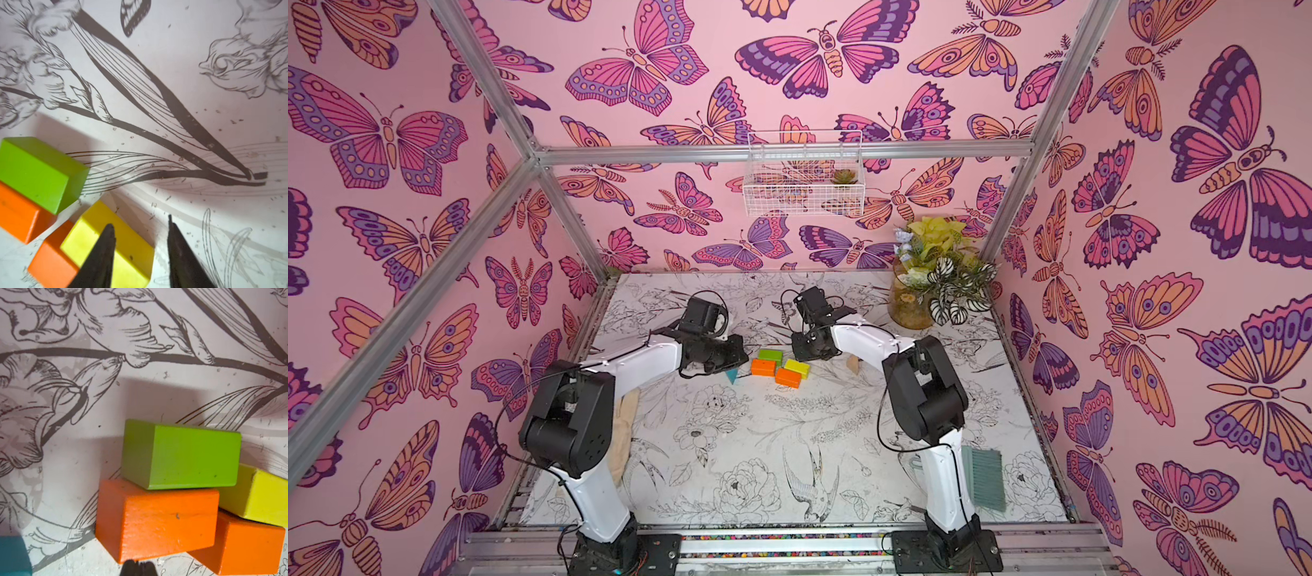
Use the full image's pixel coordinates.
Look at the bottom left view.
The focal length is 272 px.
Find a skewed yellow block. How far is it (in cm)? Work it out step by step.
Pixel: (263, 498)
Edges: (253, 520), (269, 473)
Span in pixels = sqrt((269 - 253)^2 + (520 - 473)^2) = 50 px
Physical span: about 3.0 cm
Depth = focal length * physical span / span in pixels = 272 * 3.0 / 50 = 16.3 cm
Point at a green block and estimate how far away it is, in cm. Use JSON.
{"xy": [180, 454], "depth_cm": 13.5}
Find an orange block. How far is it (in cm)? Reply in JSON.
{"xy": [157, 521], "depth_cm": 13.0}
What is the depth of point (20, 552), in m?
0.114
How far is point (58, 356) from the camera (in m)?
0.131
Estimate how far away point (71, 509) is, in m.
0.139
